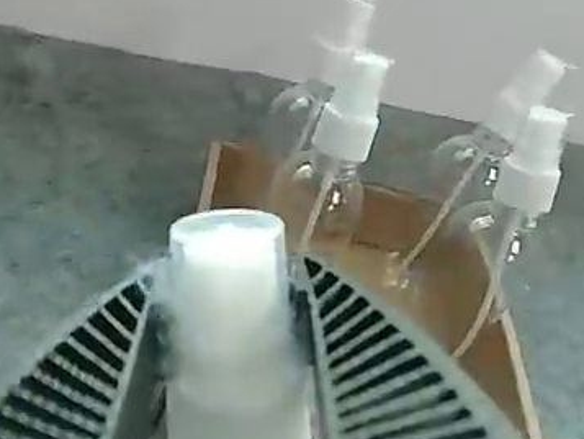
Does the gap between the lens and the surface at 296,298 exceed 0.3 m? No
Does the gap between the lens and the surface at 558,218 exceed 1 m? No
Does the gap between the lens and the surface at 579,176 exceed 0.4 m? Yes
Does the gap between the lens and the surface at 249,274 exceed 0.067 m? Yes
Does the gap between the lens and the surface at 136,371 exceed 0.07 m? Yes
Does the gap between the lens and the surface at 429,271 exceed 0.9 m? No
